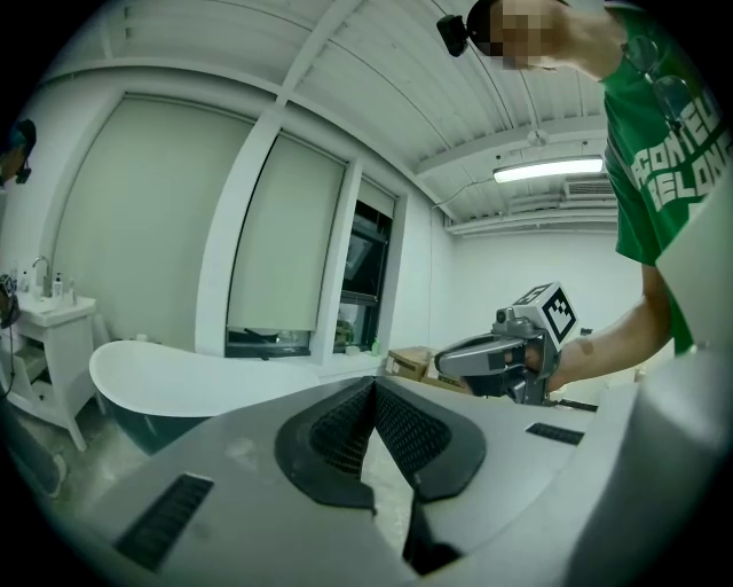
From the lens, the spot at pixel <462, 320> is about 263.6 centimeters away.
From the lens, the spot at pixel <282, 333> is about 153.1 centimeters away.
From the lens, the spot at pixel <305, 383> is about 95.6 centimeters away.
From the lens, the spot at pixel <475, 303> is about 250.7 centimeters away.
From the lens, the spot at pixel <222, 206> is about 89.0 centimeters away.
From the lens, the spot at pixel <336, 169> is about 155.7 centimeters away.
